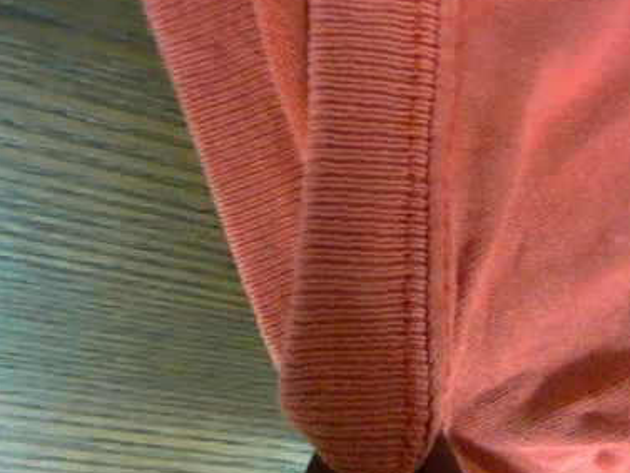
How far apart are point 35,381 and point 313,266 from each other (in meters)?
0.048

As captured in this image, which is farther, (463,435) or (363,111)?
(463,435)

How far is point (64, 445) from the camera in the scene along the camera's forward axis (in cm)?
9.4

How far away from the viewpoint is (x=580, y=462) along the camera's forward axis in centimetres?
10.4

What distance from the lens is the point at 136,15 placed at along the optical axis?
75mm

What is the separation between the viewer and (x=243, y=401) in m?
0.094

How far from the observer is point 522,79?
0.080 meters

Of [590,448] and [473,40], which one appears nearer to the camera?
[473,40]

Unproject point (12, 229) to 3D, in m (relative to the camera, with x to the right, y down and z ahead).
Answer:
(-0.042, -0.001, 0.083)

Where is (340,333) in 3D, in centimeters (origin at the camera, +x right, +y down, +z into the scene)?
(0.4, 1.4, 8.1)

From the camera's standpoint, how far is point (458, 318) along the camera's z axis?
9.0cm

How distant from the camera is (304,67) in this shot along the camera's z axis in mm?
76

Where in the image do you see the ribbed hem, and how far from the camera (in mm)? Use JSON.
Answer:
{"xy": [363, 303], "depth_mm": 80}

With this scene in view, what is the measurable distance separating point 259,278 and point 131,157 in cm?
2.5

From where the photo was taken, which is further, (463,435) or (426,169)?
(463,435)

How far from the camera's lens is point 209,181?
0.268 feet

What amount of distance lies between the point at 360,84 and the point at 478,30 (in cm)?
2.1

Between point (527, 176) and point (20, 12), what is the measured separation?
2.95 inches
